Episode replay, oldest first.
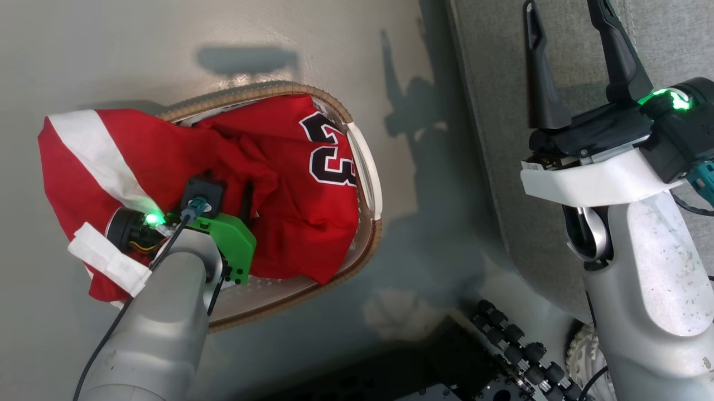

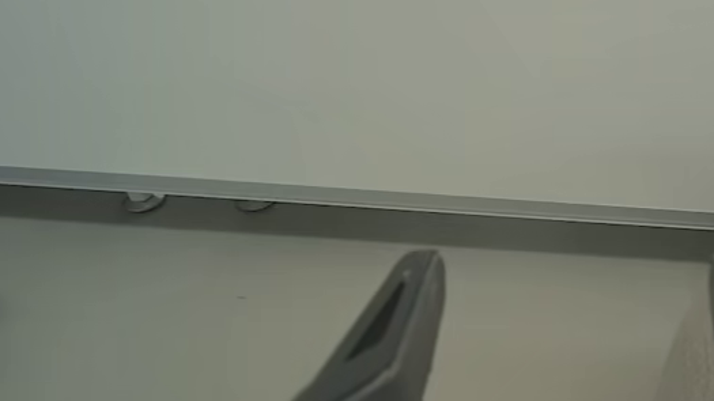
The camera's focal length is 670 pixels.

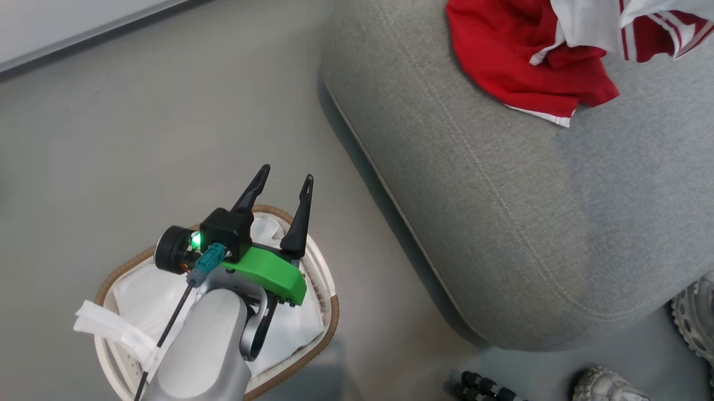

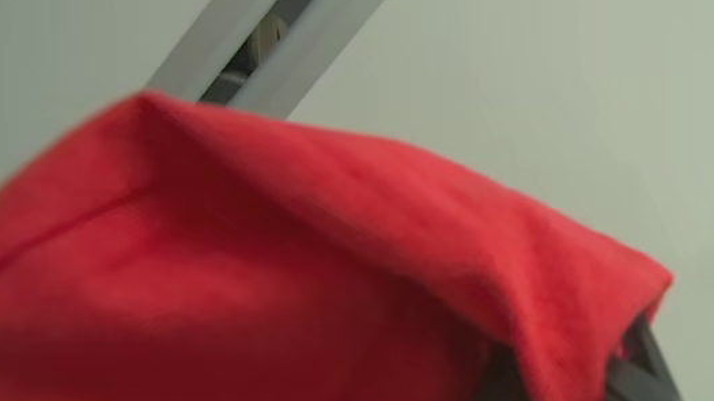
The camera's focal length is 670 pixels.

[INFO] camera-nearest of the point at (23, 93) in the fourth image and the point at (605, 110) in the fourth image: The point at (23, 93) in the fourth image.
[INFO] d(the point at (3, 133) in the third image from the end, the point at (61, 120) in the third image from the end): 6.2 centimeters.
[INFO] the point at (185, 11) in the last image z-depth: 50.7 centimeters.
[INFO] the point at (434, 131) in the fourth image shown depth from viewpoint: 57.7 centimeters.
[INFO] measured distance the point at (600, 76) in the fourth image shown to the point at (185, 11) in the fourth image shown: 34.1 centimeters.
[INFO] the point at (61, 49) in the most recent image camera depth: 50.3 centimeters.
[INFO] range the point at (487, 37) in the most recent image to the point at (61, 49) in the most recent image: 29.8 centimeters.
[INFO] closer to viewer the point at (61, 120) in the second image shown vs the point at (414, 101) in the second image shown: The point at (414, 101) in the second image shown.
